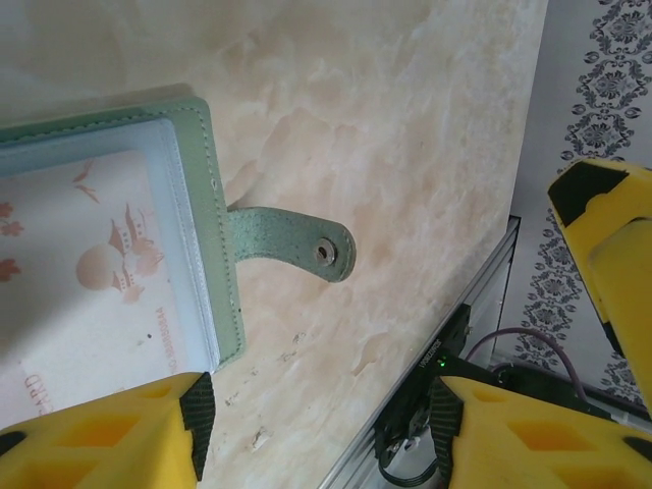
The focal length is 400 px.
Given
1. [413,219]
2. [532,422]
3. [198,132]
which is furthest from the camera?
[413,219]

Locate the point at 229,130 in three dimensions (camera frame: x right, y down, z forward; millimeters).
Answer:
(-32, -41, 141)

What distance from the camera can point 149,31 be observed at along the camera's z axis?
0.361 ft

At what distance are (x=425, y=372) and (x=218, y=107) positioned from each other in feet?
1.115

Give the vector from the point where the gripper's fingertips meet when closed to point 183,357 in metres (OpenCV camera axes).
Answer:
(-0.049, 0.005, 0.050)

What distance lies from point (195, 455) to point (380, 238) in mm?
191

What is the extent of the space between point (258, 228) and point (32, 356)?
8.2 cm

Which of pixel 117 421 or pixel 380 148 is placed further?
pixel 380 148

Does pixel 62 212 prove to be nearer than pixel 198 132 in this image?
Yes

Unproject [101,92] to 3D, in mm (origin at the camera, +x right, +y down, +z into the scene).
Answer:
(-58, -41, 105)

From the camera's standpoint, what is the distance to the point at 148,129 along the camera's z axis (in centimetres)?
11.2

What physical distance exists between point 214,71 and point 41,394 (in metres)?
0.108

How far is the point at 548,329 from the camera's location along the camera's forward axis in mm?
651

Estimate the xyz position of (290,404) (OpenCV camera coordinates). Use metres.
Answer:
(-0.016, 0.088, 0.224)

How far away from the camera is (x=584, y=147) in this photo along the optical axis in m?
0.505

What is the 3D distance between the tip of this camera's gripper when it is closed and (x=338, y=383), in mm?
181

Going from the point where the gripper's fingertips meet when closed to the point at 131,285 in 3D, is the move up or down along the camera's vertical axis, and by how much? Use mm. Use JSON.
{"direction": "up", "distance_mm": 23}

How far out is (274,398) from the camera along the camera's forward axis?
20.9 cm

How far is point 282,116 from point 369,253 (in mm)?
115

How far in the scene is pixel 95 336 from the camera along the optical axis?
4.51 inches

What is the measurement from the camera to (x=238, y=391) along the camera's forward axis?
0.605ft

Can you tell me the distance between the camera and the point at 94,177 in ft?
0.340

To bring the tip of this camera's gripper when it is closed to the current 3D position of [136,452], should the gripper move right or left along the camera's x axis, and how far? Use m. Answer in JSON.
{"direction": "left", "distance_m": 0.028}

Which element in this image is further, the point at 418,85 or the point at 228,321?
the point at 418,85

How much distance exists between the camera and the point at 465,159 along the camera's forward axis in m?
0.340

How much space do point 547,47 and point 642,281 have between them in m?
0.516

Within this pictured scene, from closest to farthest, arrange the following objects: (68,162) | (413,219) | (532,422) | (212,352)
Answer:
(532,422), (68,162), (212,352), (413,219)
